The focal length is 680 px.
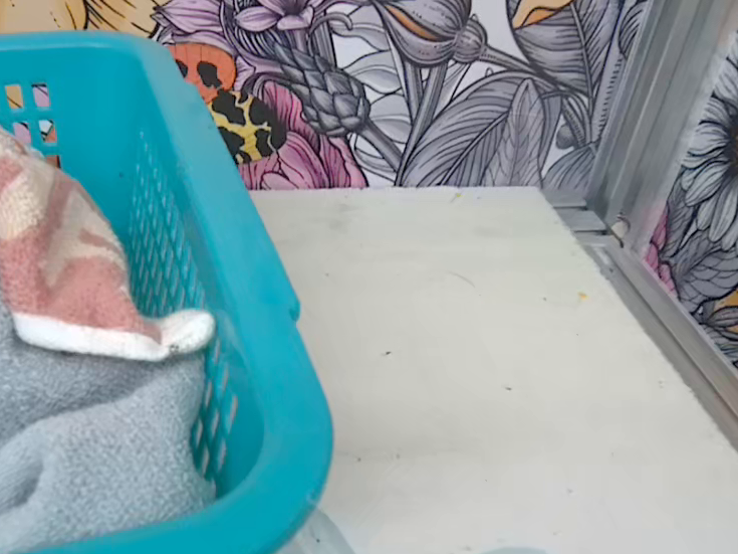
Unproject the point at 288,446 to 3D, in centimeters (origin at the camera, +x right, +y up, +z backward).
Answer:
(-1.6, -3.1, -12.6)

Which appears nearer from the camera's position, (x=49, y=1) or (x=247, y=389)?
(x=247, y=389)

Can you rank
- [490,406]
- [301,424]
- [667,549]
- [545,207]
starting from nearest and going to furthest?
1. [301,424]
2. [667,549]
3. [490,406]
4. [545,207]

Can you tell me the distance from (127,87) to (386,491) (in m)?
0.19

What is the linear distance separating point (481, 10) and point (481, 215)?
112 millimetres

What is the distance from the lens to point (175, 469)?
0.14 m

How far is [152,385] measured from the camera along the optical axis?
6.13 inches

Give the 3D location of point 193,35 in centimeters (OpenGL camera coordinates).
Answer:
(-10.5, 12.6, -40.9)

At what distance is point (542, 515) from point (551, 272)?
0.534 ft

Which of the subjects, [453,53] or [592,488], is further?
[453,53]

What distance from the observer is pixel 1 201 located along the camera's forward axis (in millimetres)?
161

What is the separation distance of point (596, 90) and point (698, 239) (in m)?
0.11

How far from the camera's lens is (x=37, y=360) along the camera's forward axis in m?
0.15

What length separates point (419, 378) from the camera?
30.4 cm

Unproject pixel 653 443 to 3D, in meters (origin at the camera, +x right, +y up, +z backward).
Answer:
(0.118, -0.068, -0.290)

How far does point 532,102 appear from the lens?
1.564 feet

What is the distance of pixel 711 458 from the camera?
0.29 m

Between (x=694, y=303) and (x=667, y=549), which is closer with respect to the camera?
(x=667, y=549)

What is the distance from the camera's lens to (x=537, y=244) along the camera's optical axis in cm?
40.9

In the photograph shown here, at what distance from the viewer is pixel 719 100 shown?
1.461ft

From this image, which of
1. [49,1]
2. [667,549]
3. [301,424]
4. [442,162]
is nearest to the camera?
[301,424]

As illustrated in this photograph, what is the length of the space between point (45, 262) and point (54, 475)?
0.180ft

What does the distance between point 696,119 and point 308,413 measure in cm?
40.3
